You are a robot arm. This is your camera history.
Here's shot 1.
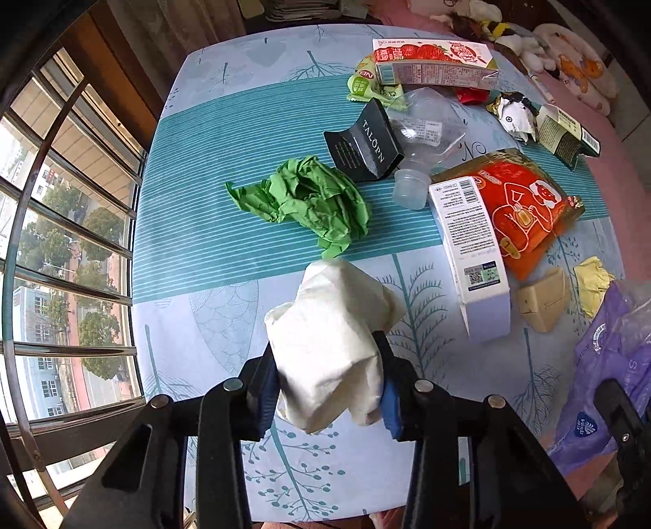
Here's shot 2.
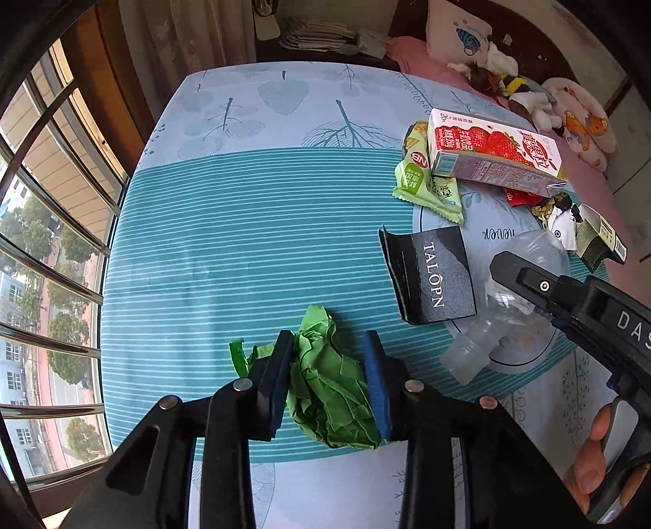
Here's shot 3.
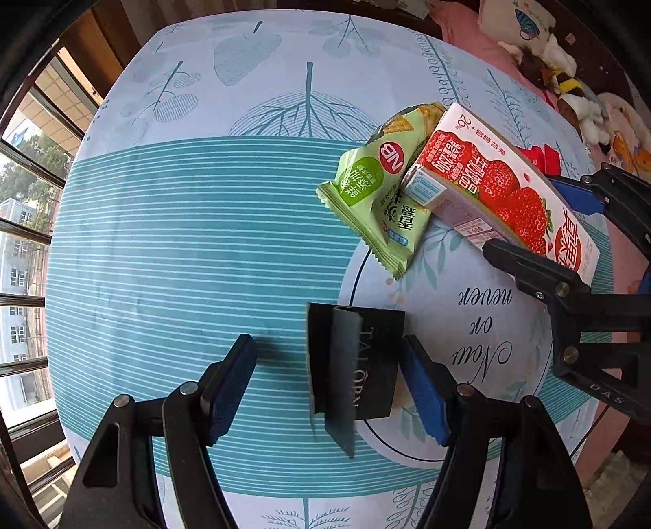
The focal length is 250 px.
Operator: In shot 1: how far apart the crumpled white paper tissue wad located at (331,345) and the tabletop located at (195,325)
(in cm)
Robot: 13.2 centimetres.
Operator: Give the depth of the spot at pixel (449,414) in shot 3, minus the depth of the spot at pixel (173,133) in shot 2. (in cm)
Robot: -11.5 centimetres.
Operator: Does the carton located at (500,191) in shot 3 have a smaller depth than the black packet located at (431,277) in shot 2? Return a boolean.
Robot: True
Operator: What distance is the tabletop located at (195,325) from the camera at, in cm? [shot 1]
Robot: 17.0 centimetres.
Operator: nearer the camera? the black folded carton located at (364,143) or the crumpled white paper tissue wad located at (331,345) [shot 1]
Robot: The crumpled white paper tissue wad.
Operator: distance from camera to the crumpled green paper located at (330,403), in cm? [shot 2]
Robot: 9.7 centimetres.
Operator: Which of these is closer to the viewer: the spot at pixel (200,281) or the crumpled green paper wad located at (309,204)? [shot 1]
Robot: The crumpled green paper wad located at (309,204).
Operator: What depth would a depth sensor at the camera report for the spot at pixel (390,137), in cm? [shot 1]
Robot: 15.5 centimetres.
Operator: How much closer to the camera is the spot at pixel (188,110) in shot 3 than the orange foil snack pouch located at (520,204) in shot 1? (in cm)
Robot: 3.2 centimetres.
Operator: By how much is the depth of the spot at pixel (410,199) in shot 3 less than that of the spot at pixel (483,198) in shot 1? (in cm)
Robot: 4.6 centimetres.
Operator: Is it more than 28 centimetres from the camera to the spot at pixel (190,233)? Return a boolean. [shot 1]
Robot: False
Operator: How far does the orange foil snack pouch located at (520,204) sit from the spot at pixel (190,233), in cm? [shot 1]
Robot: 28.3 centimetres.
